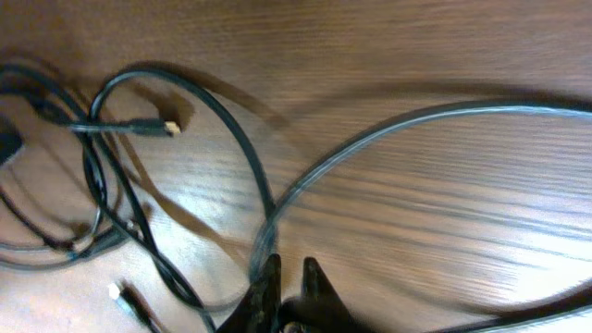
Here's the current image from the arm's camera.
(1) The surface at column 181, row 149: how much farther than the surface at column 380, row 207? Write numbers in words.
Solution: four centimetres
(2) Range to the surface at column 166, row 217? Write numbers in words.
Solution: twenty-two centimetres
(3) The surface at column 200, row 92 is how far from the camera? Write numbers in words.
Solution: seventeen centimetres
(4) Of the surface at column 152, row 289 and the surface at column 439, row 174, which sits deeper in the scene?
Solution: the surface at column 152, row 289
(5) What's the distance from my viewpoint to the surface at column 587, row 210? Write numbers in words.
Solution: twelve centimetres
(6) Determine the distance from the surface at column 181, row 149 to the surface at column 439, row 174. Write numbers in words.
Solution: fifteen centimetres
